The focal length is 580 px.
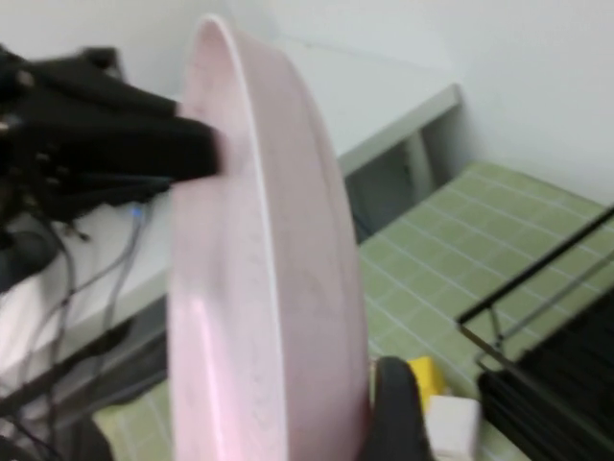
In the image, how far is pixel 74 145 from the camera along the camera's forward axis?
0.699 ft

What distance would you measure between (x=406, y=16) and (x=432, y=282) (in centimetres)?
43.0

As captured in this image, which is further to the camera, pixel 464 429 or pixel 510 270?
pixel 510 270

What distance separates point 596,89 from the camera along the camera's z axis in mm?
633

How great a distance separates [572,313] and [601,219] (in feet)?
0.339

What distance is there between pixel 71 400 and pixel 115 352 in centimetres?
7.6

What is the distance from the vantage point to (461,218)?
0.744 metres

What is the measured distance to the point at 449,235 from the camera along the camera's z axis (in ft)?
2.389

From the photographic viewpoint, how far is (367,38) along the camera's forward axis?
1016mm

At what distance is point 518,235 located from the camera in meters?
0.683

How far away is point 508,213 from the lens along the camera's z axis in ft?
2.352

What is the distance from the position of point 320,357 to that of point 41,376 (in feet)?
2.292

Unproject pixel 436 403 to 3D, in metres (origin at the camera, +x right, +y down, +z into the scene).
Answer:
(0.119, 0.146, 0.531)

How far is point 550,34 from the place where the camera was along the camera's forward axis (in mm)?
645

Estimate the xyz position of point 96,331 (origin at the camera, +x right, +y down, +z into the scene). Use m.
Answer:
(-0.258, 0.110, 0.726)

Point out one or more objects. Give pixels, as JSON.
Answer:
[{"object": "plate", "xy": [259, 288]}]

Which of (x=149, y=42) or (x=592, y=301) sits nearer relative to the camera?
(x=592, y=301)

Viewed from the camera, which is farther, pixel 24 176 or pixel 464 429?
pixel 464 429
